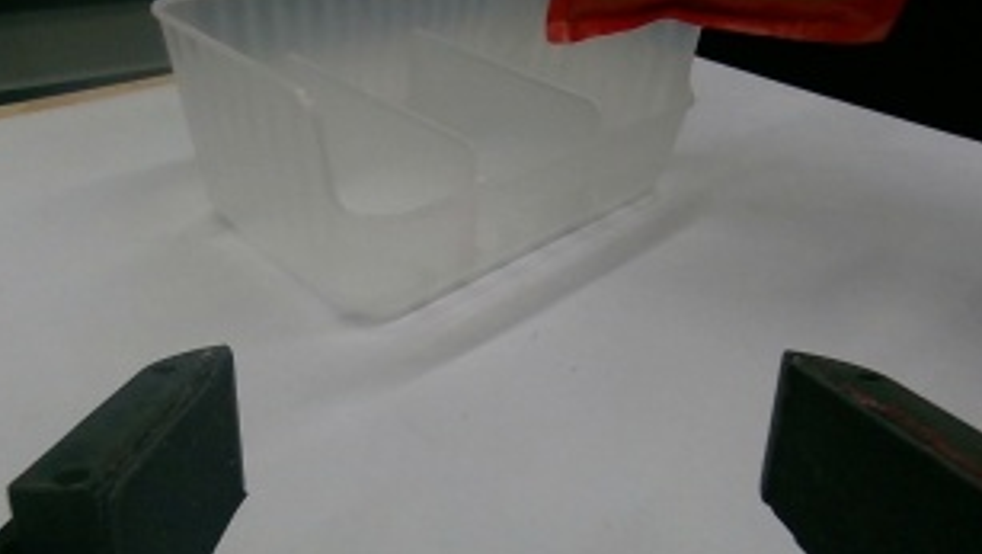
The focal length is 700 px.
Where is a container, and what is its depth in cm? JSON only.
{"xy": [417, 139], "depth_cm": 27.9}
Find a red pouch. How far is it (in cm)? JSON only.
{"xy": [823, 4], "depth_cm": 29.0}
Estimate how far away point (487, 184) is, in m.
0.26
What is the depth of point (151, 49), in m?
1.66
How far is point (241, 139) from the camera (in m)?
0.26
